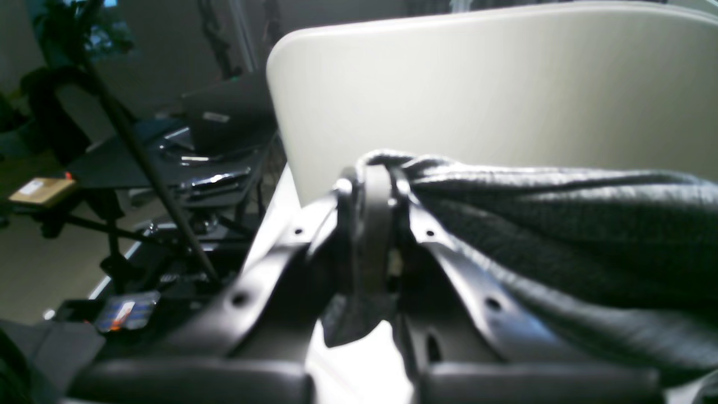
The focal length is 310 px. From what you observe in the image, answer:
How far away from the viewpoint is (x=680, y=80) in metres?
0.388

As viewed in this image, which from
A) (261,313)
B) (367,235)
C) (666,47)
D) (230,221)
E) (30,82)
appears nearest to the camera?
(261,313)

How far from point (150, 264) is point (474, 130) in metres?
1.267

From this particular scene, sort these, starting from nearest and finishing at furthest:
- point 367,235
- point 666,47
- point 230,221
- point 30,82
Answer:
1. point 367,235
2. point 666,47
3. point 230,221
4. point 30,82

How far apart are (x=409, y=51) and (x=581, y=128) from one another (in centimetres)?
27.1

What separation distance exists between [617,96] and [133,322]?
3.782ft

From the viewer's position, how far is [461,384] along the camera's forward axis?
0.135ft

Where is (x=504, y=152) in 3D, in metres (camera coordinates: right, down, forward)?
(0.211, -0.080, 0.462)

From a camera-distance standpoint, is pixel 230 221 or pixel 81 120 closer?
pixel 230 221

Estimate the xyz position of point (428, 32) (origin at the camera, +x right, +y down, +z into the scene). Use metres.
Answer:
(0.078, -0.215, 0.378)

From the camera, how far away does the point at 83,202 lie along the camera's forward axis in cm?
86.9

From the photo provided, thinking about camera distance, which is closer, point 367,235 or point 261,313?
point 261,313

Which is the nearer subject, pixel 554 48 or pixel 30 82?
pixel 554 48

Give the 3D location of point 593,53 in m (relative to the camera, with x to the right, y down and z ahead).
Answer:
(0.286, -0.190, 0.377)

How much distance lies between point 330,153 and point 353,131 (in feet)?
0.174

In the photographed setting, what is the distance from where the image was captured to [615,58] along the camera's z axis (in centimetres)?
37.9

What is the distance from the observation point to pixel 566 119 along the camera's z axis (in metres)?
0.427

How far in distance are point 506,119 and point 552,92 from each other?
6.4 centimetres

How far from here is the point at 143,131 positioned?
109.1 cm

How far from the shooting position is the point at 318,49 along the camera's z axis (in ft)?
1.326

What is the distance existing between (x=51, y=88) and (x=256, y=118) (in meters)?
1.085

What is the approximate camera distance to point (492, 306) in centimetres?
6.3

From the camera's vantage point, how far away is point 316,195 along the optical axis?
0.525 m
